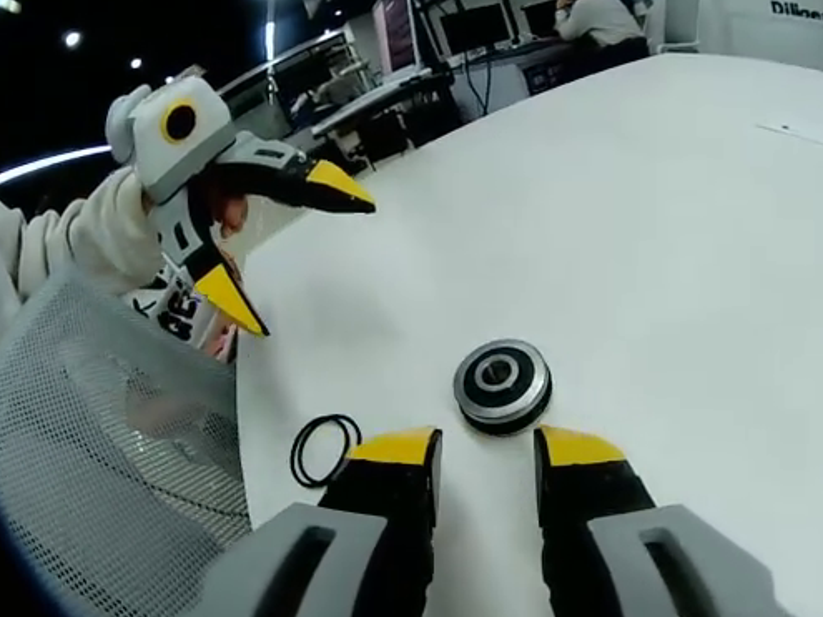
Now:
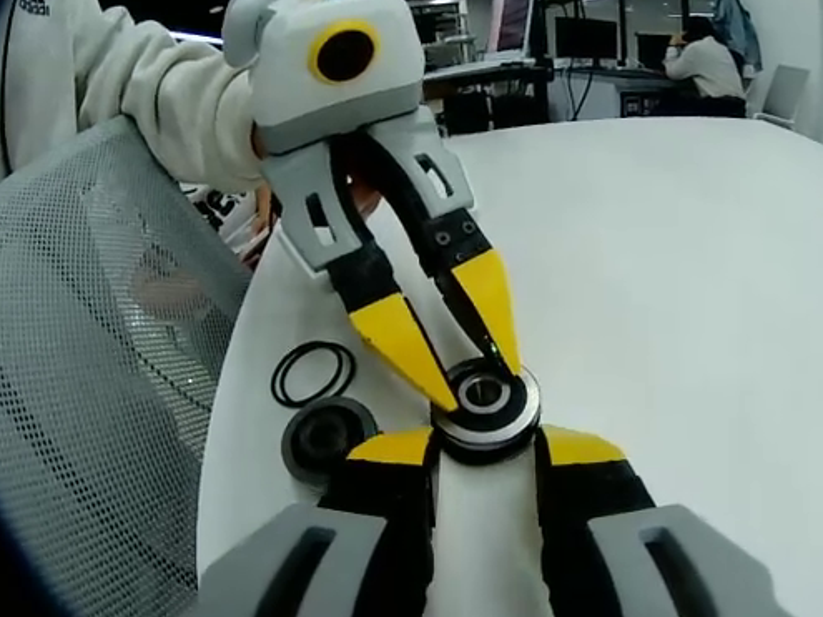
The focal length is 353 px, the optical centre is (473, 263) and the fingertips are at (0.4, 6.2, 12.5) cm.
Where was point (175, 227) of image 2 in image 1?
[146, 348]
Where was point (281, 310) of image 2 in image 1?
[276, 393]
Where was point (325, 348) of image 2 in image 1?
[328, 422]
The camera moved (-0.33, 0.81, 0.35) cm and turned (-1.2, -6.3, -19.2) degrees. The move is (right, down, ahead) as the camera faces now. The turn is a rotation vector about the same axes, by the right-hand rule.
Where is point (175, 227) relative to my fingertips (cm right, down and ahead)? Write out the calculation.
In image 1: (146, 348)
Lens distortion: too large to triangulate
Estimated depth ≈ 20.4 cm
Right of the camera ≈ -23.6 cm
Down from the camera ≈ -2.9 cm
Offset = (right, down, depth) - fingertips = (-23.6, -2.9, 20.4) - (0.4, 6.2, 12.5) = (-24.0, -9.1, 7.9) cm
Would closing now pinch that exact spot? no
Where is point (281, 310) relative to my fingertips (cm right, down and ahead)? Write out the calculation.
In image 1: (276, 393)
Lens distortion: too large to triangulate
Estimated depth ≈ 21.3 cm
Right of the camera ≈ -13.0 cm
Down from the camera ≈ 3.1 cm
Offset = (right, down, depth) - fingertips = (-13.0, 3.1, 21.3) - (0.4, 6.2, 12.5) = (-13.4, -3.1, 8.8) cm
Would closing now pinch that exact spot? no
